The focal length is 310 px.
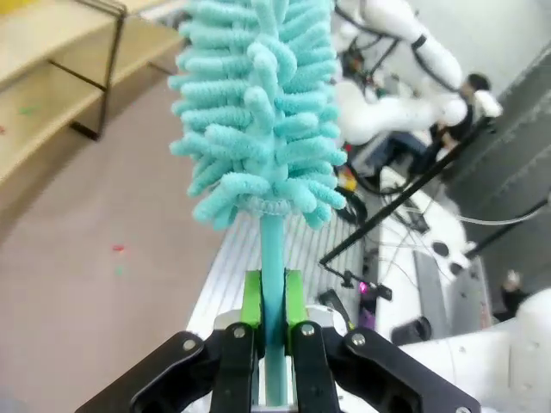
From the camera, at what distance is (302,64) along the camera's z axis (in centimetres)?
12.4

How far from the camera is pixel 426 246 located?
1160mm

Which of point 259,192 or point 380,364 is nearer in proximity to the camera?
point 380,364

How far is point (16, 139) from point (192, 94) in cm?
52.6

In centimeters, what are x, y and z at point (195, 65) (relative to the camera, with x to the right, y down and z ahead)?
(-3.3, -6.0, 11.7)

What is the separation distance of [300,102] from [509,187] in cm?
334.0

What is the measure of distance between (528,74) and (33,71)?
4.393 m

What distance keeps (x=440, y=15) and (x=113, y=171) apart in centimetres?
359.2

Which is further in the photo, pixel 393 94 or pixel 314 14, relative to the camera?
pixel 393 94

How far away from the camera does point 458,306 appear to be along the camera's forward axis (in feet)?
3.130

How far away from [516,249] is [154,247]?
2.954 metres

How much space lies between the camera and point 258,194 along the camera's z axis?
122mm

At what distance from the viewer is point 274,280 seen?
0.135 m

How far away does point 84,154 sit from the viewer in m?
0.646

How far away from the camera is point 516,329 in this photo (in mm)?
283

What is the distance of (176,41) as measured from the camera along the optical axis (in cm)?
80.2

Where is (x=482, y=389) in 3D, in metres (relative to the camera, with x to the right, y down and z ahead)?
(0.247, 0.213, 0.271)

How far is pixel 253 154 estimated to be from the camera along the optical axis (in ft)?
0.380

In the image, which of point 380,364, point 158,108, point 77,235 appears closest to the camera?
point 380,364

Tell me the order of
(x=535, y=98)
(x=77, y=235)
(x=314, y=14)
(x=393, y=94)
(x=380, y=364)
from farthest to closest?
(x=535, y=98) → (x=393, y=94) → (x=77, y=235) → (x=314, y=14) → (x=380, y=364)

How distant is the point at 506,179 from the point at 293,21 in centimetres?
340.8

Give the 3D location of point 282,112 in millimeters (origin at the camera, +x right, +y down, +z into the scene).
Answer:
(3, -39, 120)

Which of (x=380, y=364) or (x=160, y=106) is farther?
(x=160, y=106)
